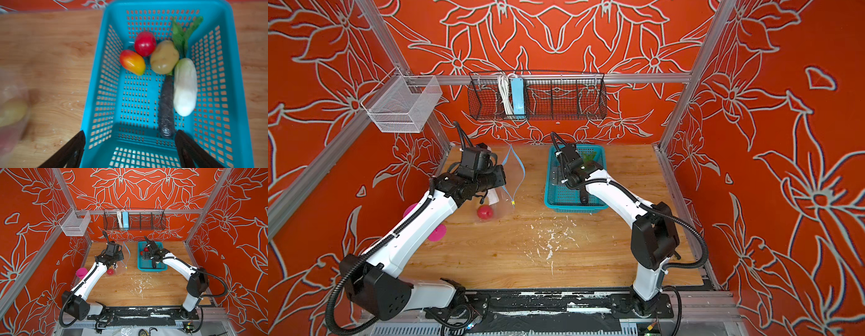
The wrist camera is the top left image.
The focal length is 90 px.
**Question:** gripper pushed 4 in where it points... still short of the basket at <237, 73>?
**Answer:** Nope.

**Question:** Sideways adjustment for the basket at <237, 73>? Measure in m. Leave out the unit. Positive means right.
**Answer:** +0.181

